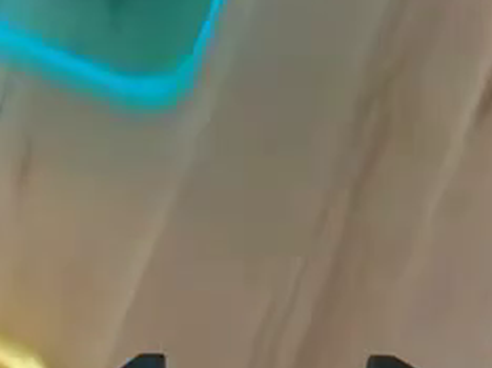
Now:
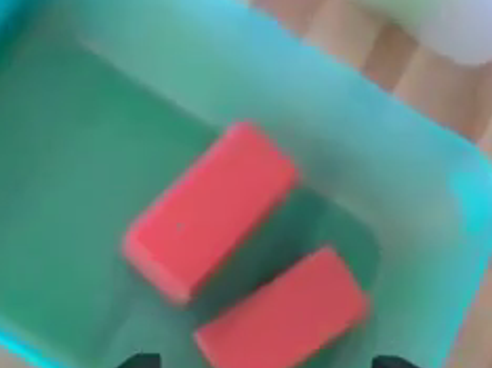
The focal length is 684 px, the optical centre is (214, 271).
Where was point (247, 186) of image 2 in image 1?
out of view
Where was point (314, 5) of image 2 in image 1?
out of view
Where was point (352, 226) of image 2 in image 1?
out of view
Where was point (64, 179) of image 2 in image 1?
out of view
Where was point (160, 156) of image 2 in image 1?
out of view
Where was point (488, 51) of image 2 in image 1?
out of view
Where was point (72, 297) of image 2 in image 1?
out of view
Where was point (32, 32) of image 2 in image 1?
out of view
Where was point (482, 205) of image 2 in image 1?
out of view
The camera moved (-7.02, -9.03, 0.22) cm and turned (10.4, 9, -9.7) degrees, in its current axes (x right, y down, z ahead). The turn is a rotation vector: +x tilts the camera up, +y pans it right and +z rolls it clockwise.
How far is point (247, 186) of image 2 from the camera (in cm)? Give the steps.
In image 1: out of view, so can't triangulate
Estimated depth ~ 23.4 cm
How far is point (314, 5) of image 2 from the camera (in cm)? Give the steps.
In image 1: out of view, so can't triangulate
Estimated depth ~ 29.1 cm
